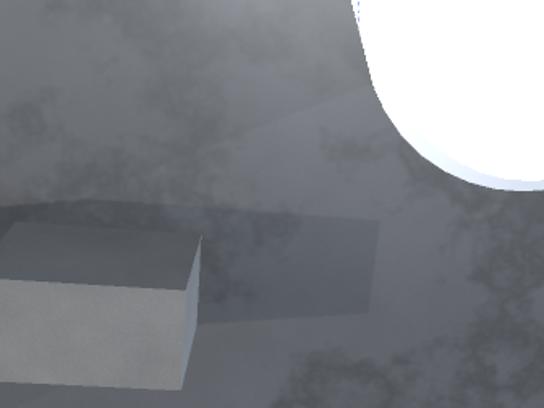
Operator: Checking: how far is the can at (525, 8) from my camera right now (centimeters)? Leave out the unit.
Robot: 13.8
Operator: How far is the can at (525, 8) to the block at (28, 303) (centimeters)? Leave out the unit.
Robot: 18.8
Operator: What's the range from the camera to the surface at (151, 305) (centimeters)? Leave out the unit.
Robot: 26.5
